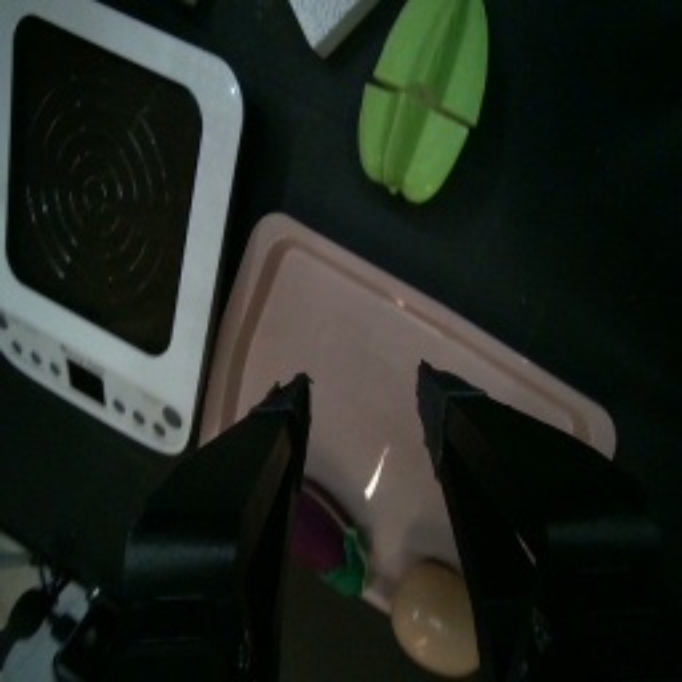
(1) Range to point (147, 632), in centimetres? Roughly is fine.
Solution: around 7 centimetres
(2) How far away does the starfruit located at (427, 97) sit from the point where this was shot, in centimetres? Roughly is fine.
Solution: around 19 centimetres
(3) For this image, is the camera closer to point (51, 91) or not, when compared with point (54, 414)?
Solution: yes
